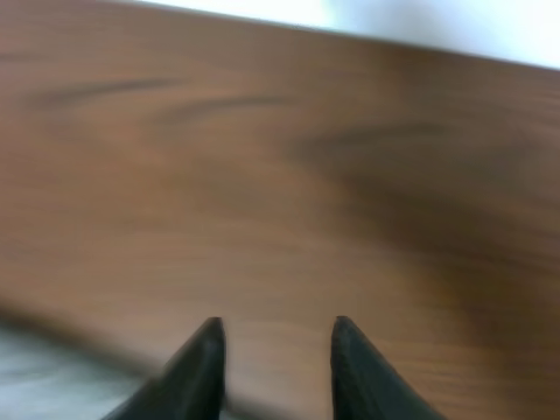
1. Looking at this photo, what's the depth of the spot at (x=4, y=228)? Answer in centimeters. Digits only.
25.8
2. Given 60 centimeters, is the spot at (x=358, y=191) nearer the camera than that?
yes
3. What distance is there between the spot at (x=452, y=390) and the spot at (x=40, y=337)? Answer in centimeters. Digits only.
26.6
